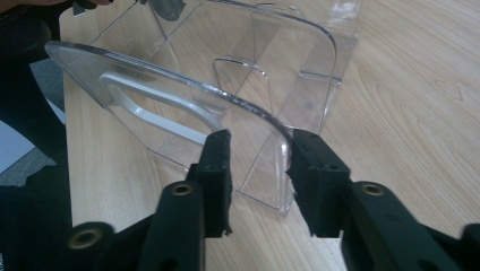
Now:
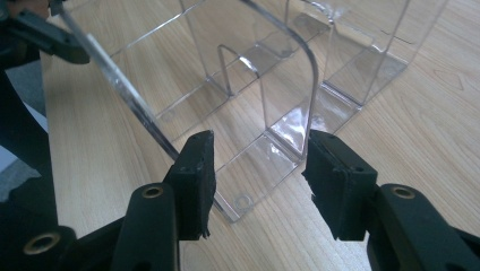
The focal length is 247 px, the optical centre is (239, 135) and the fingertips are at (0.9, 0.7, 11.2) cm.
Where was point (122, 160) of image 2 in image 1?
[132, 153]
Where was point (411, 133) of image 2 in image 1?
[407, 140]
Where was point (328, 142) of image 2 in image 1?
[309, 141]
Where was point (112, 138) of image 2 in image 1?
[124, 131]
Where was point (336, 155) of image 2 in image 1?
[314, 153]
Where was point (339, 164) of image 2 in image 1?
[315, 162]
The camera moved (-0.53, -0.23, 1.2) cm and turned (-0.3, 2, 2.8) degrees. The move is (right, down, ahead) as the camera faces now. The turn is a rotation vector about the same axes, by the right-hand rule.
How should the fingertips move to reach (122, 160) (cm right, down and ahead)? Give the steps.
In image 1: (132, 153)
Lens distortion: small
Corrected for the turn = (132, 153) rotated by (0.3, -2, -2.8) degrees = (123, 157)
Parallax in y = 157 - 160 = -3 px, too small to triangulate
Depth by eye: about 24.1 cm
Right of the camera = (x - centre x) * depth / focal length = (122 - 239) * 24.1 / 247 = -11.4 cm
Down from the camera = (y - centre y) * depth / focal length = (160 - 135) * 24.1 / 247 = 2.4 cm
From the fingertips = (right, down, depth) - fingertips = (-11.4, 2.4, 24.1) - (0.9, 0.7, 11.2) = (-12.3, 1.7, 12.9) cm
If I closed now, would that point be between the fingertips? no
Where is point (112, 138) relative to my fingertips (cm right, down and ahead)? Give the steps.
In image 1: (124, 131)
Lens distortion: small
Corrected for the turn = (124, 131) rotated by (0.3, -2, -2.8) degrees = (113, 136)
Parallax in y = 136 - 138 = -2 px, too small to triangulate
Depth by eye: about 25.8 cm
Right of the camera = (x - centre x) * depth / focal length = (112 - 239) * 25.8 / 247 = -13.3 cm
Down from the camera = (y - centre y) * depth / focal length = (138 - 135) * 25.8 / 247 = 0.3 cm
From the fingertips = (right, down, depth) - fingertips = (-13.3, 0.3, 25.8) - (0.9, 0.7, 11.2) = (-14.2, -0.4, 14.6) cm
If I closed now, would that point be between the fingertips? no
